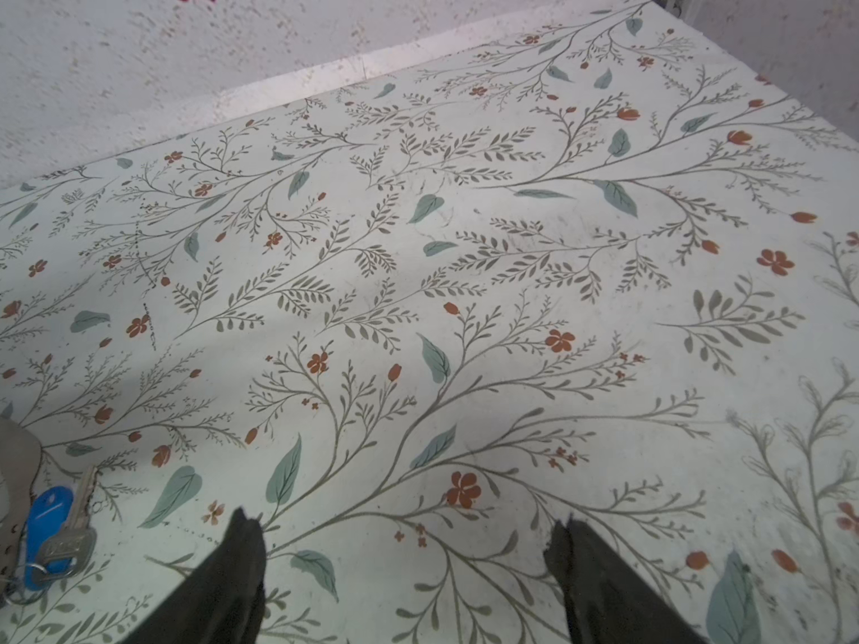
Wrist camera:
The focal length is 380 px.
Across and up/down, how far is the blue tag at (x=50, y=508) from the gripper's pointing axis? left: 19.5 cm; down: 8.5 cm
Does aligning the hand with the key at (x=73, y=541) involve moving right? no
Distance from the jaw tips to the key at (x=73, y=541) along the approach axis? 6.5 cm
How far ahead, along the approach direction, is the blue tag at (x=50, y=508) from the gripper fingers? 8.0 cm
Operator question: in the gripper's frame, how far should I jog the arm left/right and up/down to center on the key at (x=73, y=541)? left: 17.2 cm; down: 8.9 cm
